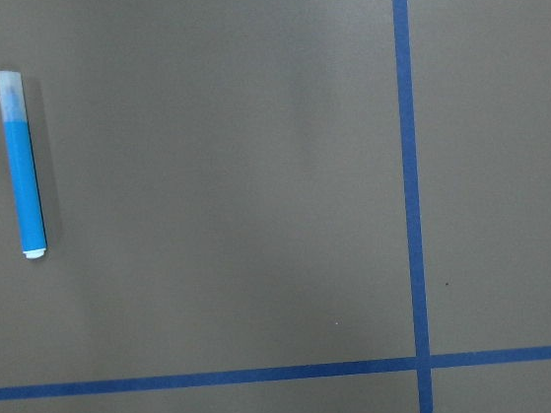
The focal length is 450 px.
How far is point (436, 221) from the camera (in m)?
0.328
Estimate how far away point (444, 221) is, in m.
0.328
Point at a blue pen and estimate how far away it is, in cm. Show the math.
Position in the image: (10, 80)
Endpoints: (7, 71), (35, 257)
Apparent span = sqrt((35 - 7)^2 + (257 - 71)^2) = 188 px
Physical span ≈ 13.3 cm
Distance = focal length * physical span / apparent span = 450 * 13.3 / 188 = 31.8 cm
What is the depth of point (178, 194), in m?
0.332
